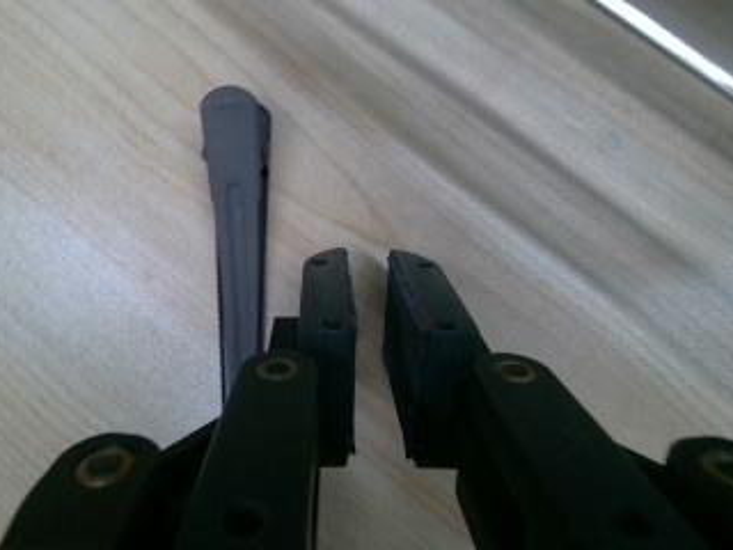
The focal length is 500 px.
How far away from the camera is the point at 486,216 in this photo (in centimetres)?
11.4

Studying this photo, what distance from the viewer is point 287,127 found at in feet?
0.37

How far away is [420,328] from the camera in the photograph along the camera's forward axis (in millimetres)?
75

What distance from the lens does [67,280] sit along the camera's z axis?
4.32 inches

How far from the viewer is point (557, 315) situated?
11.5 centimetres

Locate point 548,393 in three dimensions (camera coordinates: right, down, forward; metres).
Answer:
(0.024, 0.016, 0.068)

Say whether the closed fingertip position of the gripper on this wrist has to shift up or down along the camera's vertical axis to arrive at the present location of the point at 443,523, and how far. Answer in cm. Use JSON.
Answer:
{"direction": "down", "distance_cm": 4.9}

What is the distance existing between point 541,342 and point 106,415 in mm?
100

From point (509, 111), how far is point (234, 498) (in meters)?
0.10

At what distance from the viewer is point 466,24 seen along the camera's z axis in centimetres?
11.5

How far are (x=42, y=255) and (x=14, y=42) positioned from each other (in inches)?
2.02

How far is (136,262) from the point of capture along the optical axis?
11.1 centimetres

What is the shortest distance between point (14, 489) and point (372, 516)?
83 millimetres

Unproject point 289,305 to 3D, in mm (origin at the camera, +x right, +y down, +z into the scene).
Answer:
(-18, 7, 112)

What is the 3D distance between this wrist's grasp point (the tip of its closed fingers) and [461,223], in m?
0.03

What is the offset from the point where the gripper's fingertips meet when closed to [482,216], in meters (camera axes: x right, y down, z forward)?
(0.026, -0.020, 0.002)

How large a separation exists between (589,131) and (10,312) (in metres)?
0.14

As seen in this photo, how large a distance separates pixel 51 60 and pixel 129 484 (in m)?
0.10

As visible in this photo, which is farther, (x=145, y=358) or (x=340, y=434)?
(x=145, y=358)

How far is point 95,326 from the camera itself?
0.360 ft

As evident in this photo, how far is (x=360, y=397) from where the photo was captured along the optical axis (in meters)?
0.11

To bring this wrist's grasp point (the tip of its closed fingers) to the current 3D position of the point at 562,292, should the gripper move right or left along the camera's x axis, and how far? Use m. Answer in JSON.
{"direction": "right", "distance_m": 0.044}

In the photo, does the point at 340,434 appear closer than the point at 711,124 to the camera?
Yes

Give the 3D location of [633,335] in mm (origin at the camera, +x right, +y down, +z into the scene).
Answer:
(59, 13, 115)
